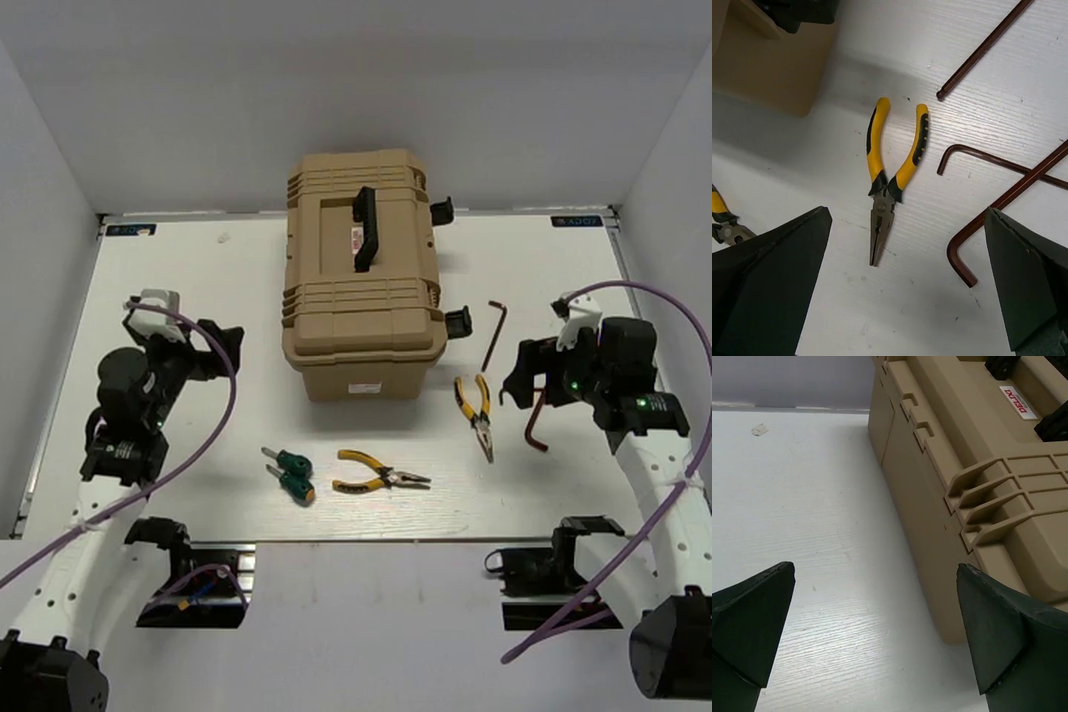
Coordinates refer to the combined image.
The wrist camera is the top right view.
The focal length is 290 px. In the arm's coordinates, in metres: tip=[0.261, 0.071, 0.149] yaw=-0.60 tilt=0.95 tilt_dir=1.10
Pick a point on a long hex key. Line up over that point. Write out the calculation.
Long hex key: pixel (982, 50)
Where the gripper would land: (937, 206)
Offset right in the image ≈ 0.044 m
Offset up in the image ≈ 0.150 m
Image right, in the arm's axes = (cos(yaw), sin(yaw)) = (cos(-0.60), sin(-0.60)) = (0.825, -0.565)
Image up, in the arm's axes = (-sin(yaw), cos(yaw)) = (0.565, 0.825)
Move = offset right * image right + offset up * image up = 0.044 * (0.825, -0.565) + 0.150 * (0.565, 0.825) = (0.121, 0.099) m
Goal = tip + move = (0.261, 0.071) + (0.121, 0.099) = (0.382, 0.170) m
Length of the move = sqrt(0.121^2 + 0.099^2) = 0.156 m
Already lined up (within 0.02 m)? 0.156 >= 0.02, so no
